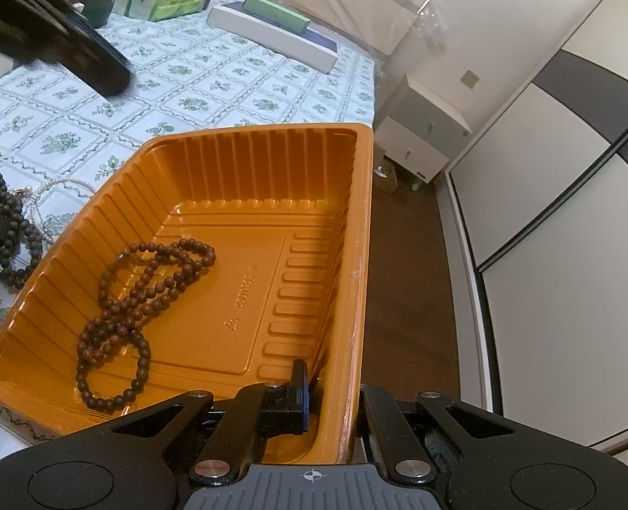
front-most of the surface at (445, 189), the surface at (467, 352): The surface at (467, 352).
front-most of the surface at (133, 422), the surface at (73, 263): The surface at (133, 422).
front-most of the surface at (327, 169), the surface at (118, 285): The surface at (118, 285).
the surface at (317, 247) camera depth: 25 cm.
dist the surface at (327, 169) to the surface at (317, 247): 7 cm.
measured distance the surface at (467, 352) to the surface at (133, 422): 129 cm.
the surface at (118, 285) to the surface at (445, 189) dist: 190 cm.
